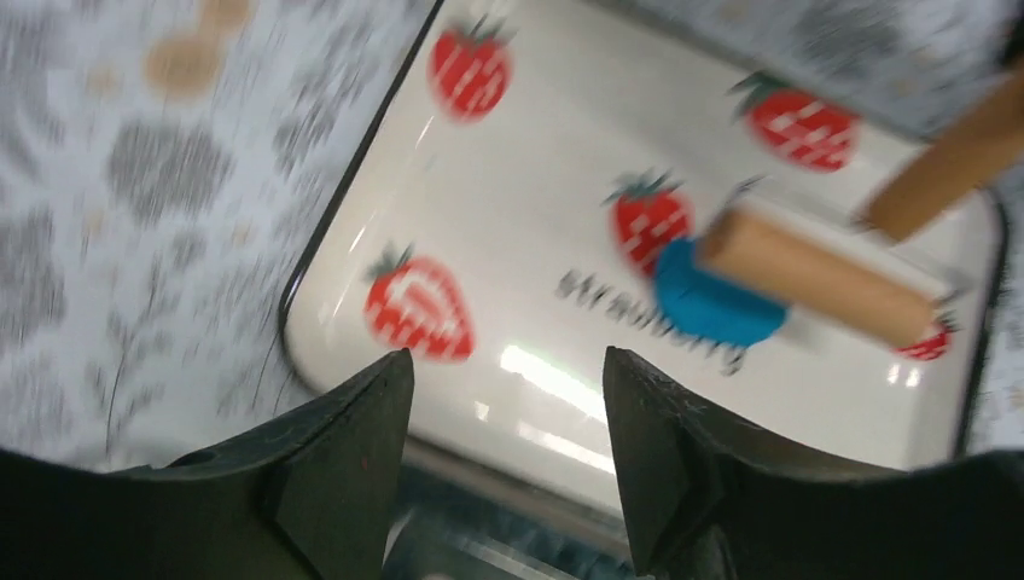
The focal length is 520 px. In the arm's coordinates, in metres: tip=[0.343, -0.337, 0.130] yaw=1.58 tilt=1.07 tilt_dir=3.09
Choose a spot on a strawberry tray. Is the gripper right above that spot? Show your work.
Strawberry tray: at (570, 135)
Where the gripper would land: (484, 377)
Error right in the picture ≈ 0.047 m
Error up in the picture ≈ 0.136 m
Picture right, in the arm's axes = (cos(yaw), sin(yaw)) = (cos(1.58), sin(1.58)) = (-0.009, 1.000)
Picture up, in the arm's axes = (-sin(yaw), cos(yaw)) = (-1.000, -0.009)
Move = error right × picture right + error up × picture up = 0.047 × (-0.009, 1.000) + 0.136 × (-1.000, -0.009) = (-0.136, 0.046) m
New position = tip + move = (0.343, -0.337) + (-0.136, 0.046) = (0.207, -0.291) m
Length of the move = √((-0.136)² + 0.046²) = 0.144 m
Lined up (within 0.02 m)? 0.144 ≥ 0.02, so no
